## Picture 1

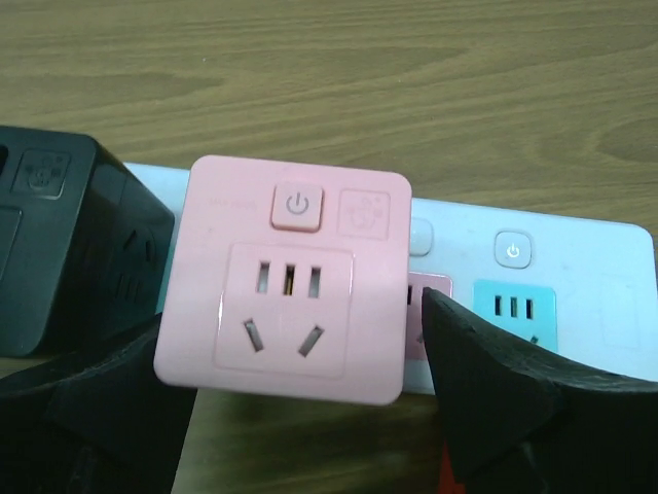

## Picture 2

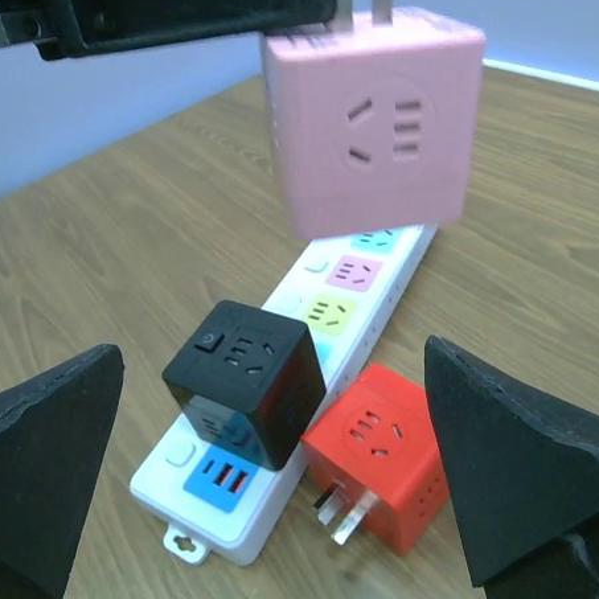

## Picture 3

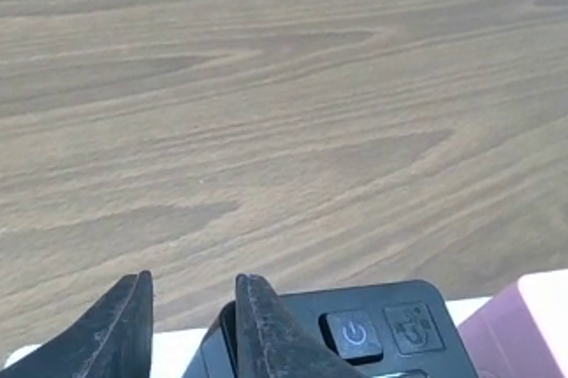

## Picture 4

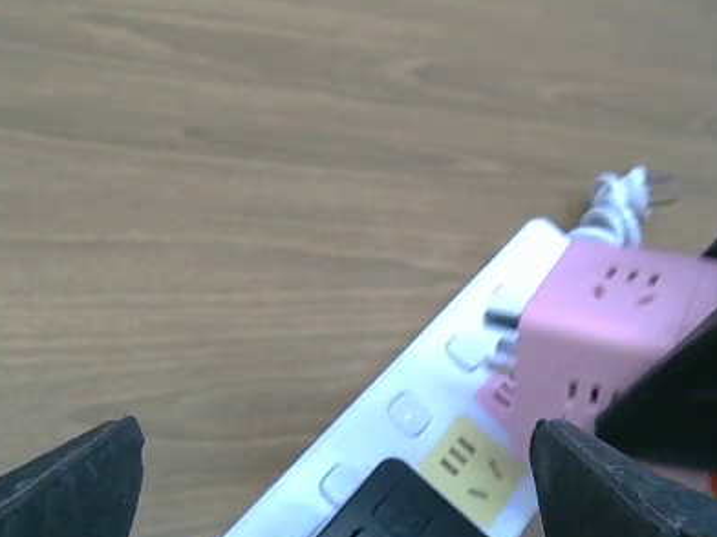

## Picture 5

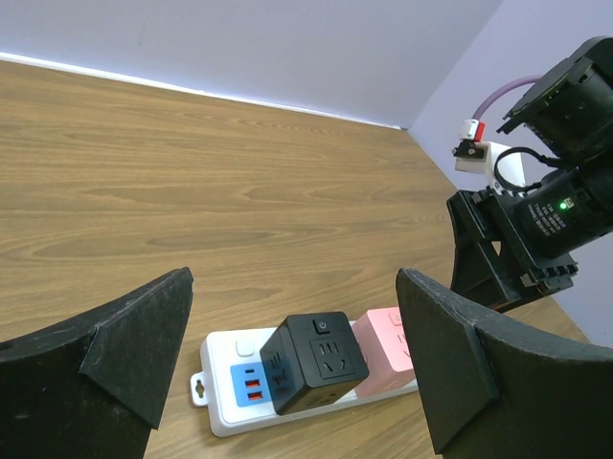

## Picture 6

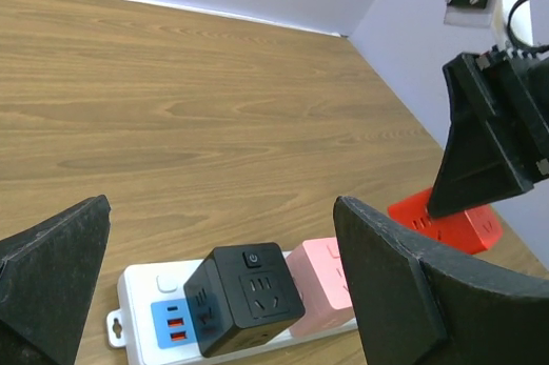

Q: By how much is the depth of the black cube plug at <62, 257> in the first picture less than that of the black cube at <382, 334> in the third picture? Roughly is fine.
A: 57mm
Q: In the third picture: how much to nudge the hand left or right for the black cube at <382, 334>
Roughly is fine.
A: 43mm to the right
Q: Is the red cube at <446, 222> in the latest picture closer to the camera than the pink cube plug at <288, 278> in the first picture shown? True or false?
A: false
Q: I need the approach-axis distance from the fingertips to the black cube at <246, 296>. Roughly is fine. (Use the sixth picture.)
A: roughly 21mm
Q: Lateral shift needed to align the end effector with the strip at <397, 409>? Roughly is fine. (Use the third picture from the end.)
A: 18mm to the right
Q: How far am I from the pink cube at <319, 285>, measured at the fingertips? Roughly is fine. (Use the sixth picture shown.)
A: roughly 194mm
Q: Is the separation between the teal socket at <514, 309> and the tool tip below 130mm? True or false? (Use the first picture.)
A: true
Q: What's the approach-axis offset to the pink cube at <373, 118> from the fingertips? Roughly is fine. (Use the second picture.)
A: roughly 52mm
